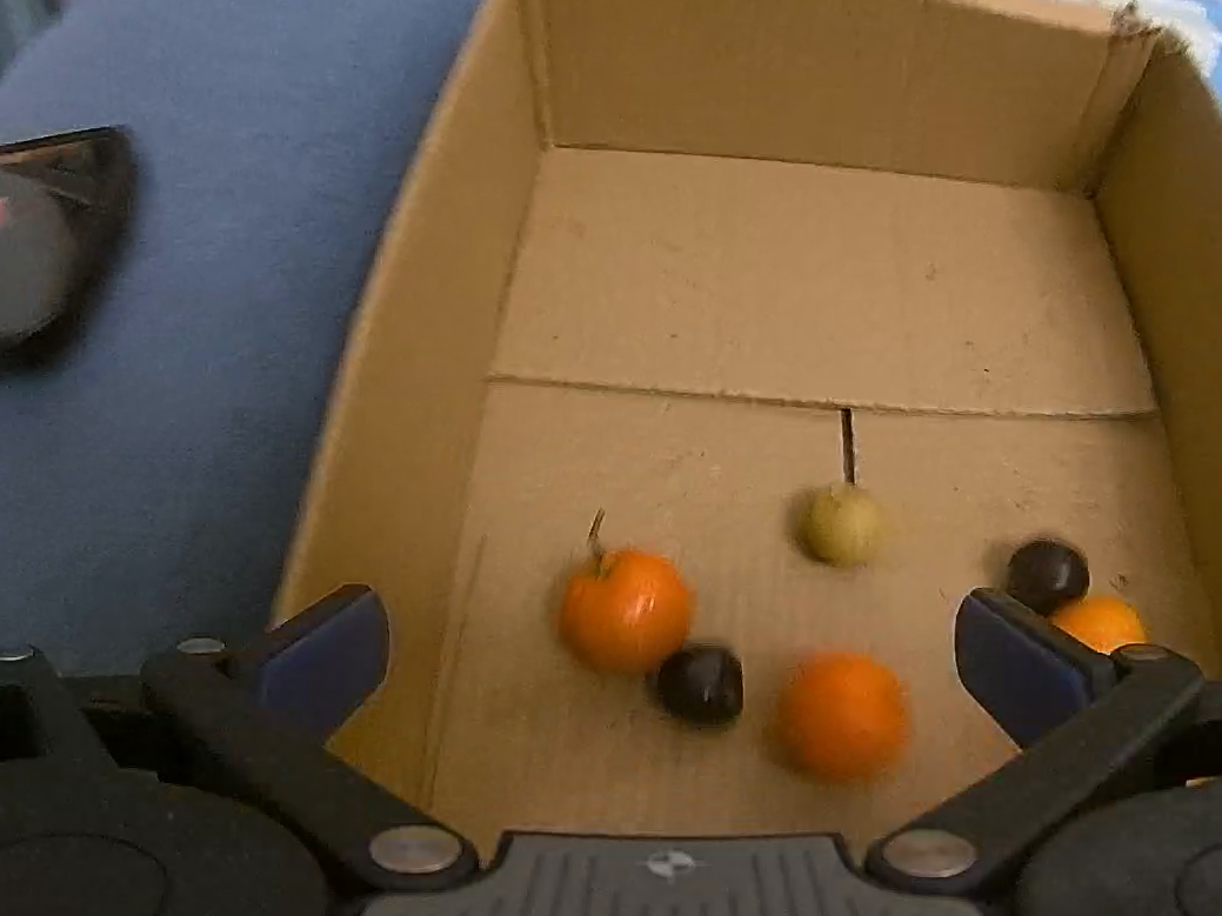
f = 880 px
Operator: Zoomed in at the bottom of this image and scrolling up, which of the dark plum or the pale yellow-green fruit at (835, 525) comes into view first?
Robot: the dark plum
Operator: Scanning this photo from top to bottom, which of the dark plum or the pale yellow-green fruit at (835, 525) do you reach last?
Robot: the dark plum
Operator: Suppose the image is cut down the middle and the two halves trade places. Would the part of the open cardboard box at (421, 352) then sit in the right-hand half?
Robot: yes
